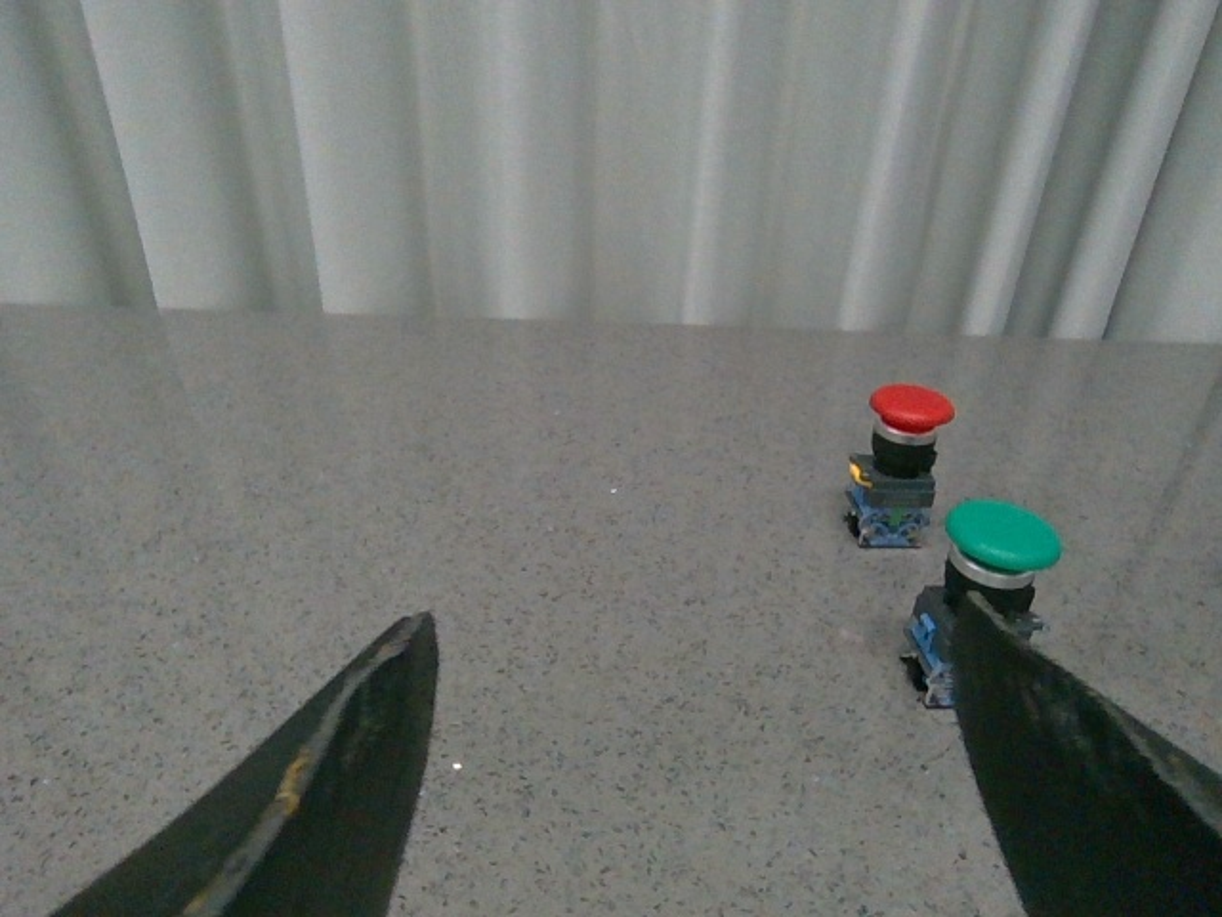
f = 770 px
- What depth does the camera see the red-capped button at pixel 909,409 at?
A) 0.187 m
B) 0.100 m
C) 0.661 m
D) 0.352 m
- D
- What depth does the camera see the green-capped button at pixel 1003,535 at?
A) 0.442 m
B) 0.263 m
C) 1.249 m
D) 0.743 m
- B
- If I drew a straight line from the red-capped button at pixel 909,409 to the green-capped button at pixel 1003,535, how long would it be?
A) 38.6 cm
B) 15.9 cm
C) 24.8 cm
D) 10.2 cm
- D
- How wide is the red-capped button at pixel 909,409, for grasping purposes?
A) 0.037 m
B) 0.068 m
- A
